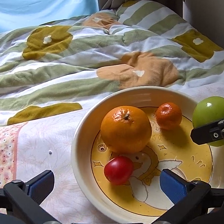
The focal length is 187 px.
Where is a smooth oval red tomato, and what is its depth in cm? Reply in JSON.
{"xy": [118, 170], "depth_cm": 20.5}
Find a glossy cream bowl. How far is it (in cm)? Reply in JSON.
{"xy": [82, 131], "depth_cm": 23.8}
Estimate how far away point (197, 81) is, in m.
0.580
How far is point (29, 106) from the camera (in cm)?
59.5
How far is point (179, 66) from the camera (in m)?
0.631
